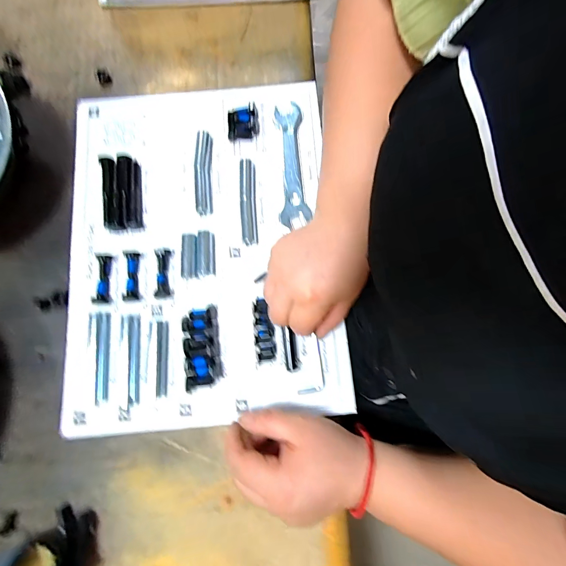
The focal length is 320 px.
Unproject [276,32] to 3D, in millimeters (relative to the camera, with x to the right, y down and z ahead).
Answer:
(-9, -317, 403)

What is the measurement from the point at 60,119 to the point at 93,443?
0.373 metres

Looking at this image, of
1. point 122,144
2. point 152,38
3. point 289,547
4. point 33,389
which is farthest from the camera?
point 152,38

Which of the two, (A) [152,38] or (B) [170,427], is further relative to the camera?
(A) [152,38]

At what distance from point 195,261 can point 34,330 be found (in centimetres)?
18.3

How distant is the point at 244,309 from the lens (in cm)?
33.1

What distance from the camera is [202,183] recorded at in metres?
0.346

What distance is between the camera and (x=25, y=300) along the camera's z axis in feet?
1.097

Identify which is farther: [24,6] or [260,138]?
[24,6]

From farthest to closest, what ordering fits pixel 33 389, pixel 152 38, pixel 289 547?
pixel 152 38
pixel 33 389
pixel 289 547

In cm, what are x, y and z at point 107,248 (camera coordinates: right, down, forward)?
(-18.6, -3.7, 33.8)

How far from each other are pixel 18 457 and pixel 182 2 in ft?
1.821

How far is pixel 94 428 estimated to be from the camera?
0.308 metres

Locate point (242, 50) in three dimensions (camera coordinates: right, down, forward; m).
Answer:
(-0.051, -0.290, 0.398)

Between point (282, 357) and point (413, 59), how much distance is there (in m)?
0.272

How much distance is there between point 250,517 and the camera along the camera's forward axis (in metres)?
0.297

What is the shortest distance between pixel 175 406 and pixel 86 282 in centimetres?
16.2

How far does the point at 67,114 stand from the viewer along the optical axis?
385 mm

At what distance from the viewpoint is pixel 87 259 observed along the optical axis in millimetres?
343

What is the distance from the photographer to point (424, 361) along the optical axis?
0.200 m

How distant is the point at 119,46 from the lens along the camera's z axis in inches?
15.93

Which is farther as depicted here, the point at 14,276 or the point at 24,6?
the point at 24,6

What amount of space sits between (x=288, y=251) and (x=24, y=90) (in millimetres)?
407
